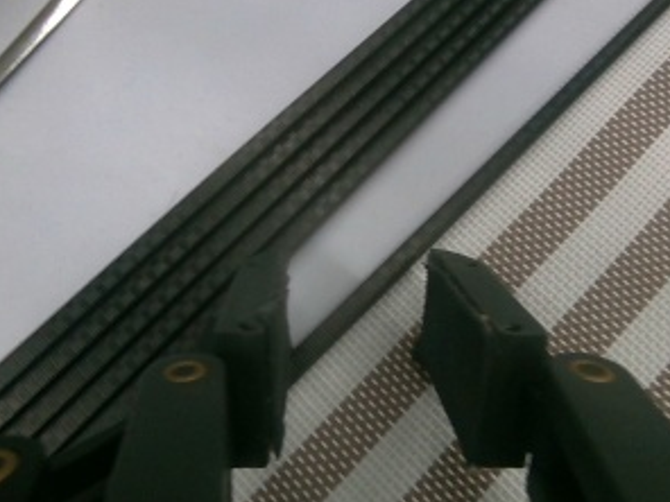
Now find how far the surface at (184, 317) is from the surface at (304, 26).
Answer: approx. 0.084 m
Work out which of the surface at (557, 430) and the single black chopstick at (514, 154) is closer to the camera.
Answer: the surface at (557, 430)
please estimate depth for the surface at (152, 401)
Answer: approx. 0.060 m
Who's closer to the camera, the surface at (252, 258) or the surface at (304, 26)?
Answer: the surface at (252, 258)
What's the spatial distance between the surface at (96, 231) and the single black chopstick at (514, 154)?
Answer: approx. 0.105 m
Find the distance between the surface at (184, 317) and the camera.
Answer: approx. 0.109 m
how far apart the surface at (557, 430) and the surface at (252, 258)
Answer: approx. 0.070 m
